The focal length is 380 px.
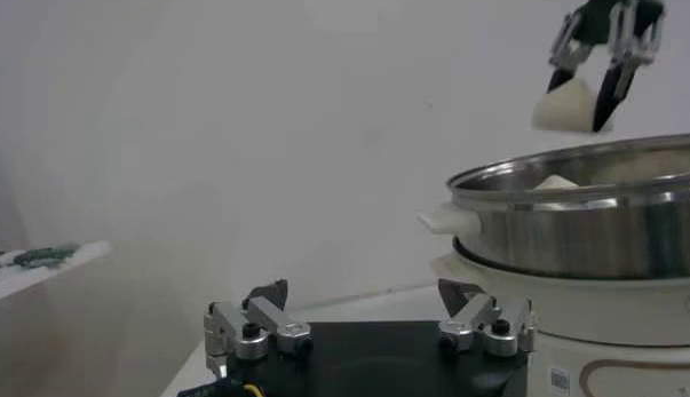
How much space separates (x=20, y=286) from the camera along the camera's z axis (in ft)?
1.439

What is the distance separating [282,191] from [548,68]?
0.521 metres

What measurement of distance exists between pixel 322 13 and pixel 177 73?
270 millimetres

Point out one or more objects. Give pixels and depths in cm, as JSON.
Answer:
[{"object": "steamer", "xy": [593, 214], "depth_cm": 27.8}]

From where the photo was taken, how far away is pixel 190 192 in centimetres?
67.7

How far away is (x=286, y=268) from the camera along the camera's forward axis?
2.286 feet

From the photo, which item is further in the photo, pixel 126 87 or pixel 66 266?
pixel 126 87

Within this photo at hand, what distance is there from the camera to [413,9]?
2.105 ft

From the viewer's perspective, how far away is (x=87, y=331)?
0.714 meters

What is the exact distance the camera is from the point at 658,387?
279 millimetres

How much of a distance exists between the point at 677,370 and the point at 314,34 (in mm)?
625

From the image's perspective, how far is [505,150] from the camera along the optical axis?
0.675 metres

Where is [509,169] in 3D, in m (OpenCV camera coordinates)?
(0.220, -0.038, 0.501)

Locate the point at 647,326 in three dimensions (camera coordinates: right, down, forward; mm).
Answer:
(225, 95, 277)

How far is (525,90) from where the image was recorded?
26.07 inches

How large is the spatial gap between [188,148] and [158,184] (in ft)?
0.285

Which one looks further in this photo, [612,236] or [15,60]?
[15,60]
